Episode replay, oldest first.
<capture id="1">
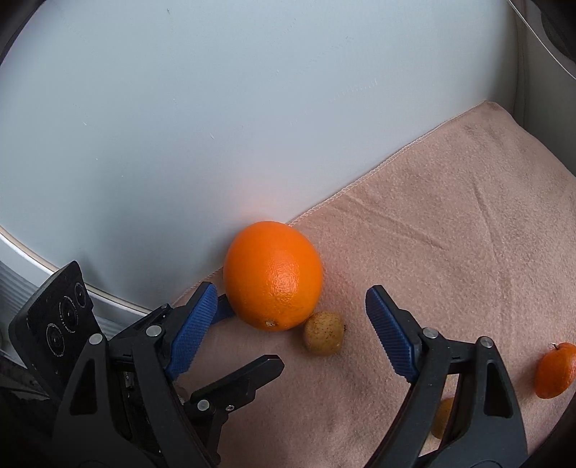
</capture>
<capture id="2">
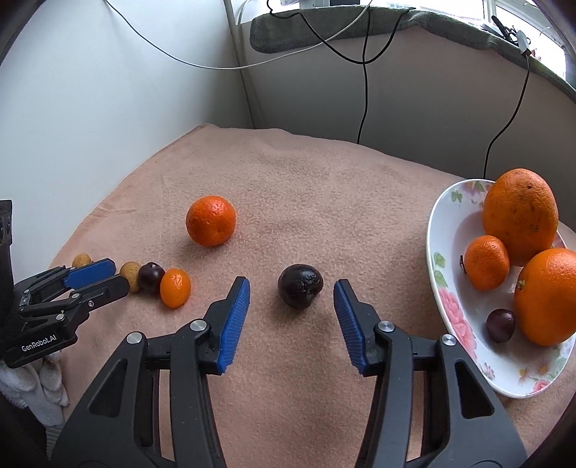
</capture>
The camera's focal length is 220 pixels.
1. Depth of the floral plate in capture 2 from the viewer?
The depth is 3.8 inches.
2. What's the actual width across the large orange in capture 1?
2.4 inches
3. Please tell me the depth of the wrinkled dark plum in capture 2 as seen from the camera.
Roughly 4.8 inches from the viewpoint.
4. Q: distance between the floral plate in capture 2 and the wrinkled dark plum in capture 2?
About 3.3 inches, straight-line.
